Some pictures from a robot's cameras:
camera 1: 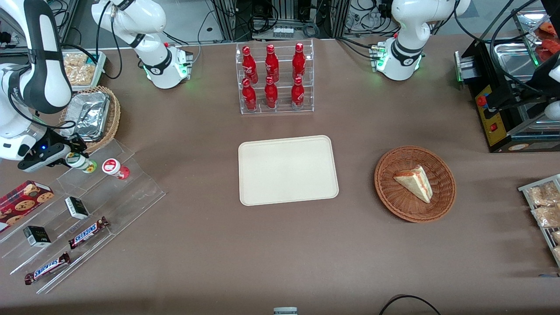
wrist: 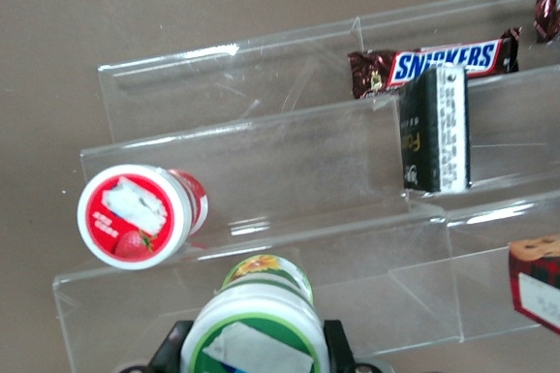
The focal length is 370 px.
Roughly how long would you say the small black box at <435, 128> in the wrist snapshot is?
7.3 centimetres.
